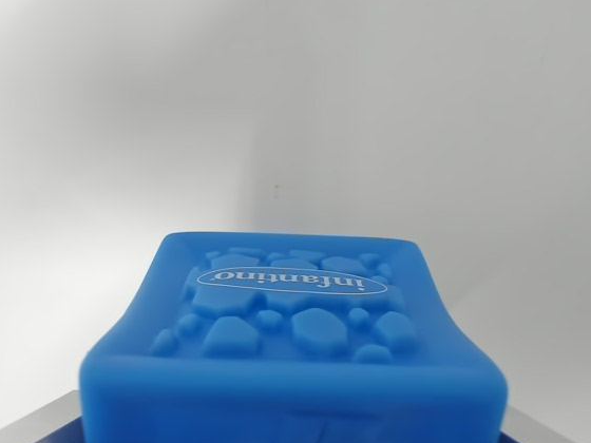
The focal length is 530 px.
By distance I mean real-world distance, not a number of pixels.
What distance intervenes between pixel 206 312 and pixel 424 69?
0.09 meters

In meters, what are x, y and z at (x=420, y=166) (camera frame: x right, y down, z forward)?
(0.033, -0.015, 0.143)

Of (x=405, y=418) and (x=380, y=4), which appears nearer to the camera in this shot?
(x=405, y=418)

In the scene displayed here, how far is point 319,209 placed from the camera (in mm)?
146

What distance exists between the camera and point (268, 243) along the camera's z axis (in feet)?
0.36

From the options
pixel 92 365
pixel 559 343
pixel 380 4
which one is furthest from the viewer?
pixel 559 343

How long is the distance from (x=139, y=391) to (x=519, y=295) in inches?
4.68

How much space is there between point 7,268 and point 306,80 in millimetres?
99

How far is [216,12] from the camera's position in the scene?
132 millimetres

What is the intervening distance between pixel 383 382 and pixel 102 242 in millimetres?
103

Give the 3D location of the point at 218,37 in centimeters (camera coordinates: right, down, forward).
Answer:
(-1.9, -4.6, 13.3)

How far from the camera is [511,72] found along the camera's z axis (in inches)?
5.33

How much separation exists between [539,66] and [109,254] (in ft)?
0.41

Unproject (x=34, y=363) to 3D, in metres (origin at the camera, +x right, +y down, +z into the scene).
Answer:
(-0.079, 0.043, 0.162)

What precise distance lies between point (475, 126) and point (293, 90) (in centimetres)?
4.8

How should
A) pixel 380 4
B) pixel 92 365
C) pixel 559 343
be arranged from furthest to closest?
pixel 559 343 → pixel 380 4 → pixel 92 365

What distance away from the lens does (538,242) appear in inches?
5.87

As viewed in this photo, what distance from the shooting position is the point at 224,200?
14.6 centimetres

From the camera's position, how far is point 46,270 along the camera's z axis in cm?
15.3

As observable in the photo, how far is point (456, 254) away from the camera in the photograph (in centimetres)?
15.0

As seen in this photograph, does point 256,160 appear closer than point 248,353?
No

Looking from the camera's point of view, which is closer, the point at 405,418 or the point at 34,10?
the point at 405,418

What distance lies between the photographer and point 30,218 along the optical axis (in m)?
0.15
